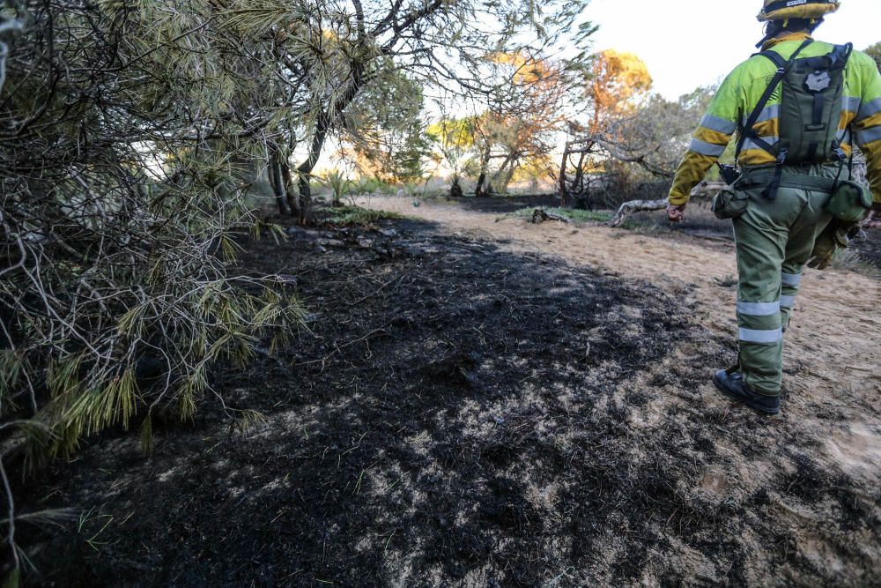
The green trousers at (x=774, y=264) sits 1820 mm from the camera.
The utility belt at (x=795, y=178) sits 1799 mm from the camera.
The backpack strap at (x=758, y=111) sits 1814 mm from the camera.
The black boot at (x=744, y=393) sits 1918 mm from the camera.
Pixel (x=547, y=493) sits 1557 mm from the camera.
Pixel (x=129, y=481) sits 1576 mm from the camera.
